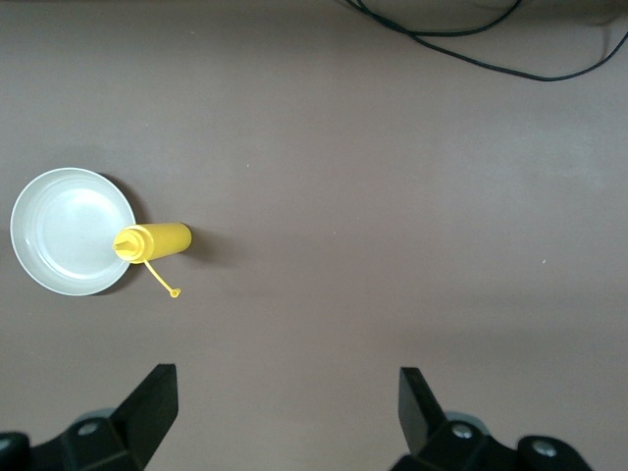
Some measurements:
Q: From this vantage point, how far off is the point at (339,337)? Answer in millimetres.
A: 604
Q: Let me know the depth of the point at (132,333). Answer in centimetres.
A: 61.5
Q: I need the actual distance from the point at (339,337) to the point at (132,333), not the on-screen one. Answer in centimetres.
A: 33.5
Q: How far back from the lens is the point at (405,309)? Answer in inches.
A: 23.5
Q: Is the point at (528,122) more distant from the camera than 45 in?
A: No.
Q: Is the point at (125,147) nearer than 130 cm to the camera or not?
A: Yes.
